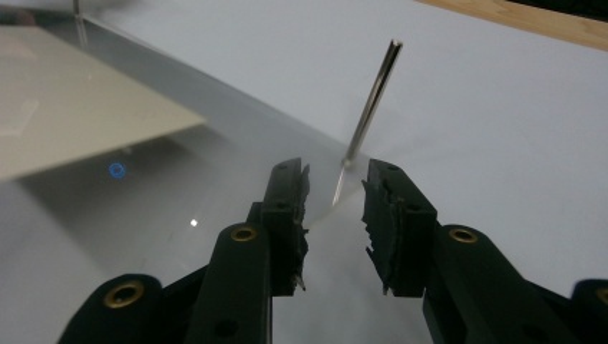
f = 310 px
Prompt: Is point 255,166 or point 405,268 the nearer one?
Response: point 405,268

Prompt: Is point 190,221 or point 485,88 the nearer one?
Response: point 190,221

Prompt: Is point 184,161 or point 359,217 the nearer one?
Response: point 359,217

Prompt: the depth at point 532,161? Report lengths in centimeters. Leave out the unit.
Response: 17.9

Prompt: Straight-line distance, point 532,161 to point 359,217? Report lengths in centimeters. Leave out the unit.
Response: 10.9

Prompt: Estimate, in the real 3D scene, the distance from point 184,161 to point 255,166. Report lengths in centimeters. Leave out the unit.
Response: 4.6

